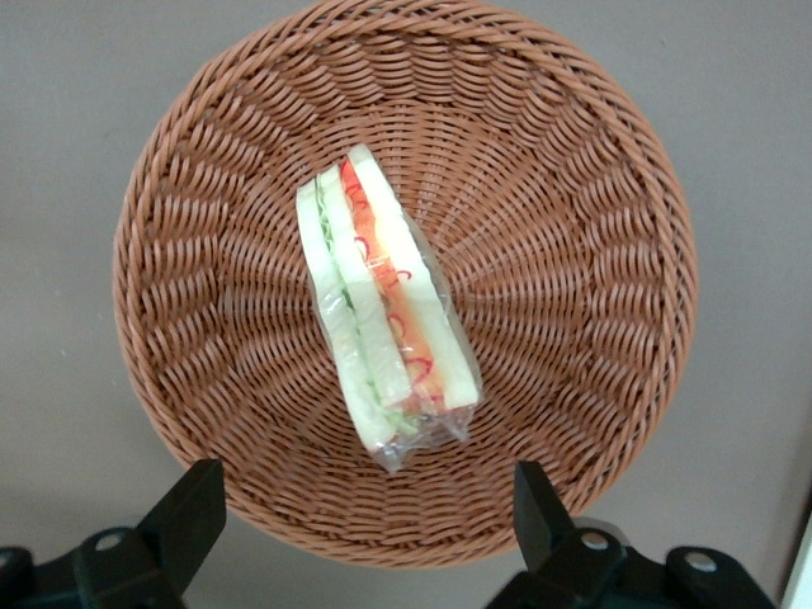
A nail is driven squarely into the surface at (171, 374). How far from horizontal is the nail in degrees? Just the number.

30

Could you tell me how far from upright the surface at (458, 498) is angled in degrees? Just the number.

34

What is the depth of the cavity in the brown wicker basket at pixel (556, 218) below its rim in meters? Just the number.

0.045

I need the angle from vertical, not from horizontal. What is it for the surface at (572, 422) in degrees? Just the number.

28

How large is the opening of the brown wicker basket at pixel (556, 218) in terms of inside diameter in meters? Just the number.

0.275

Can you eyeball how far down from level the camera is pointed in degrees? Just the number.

80

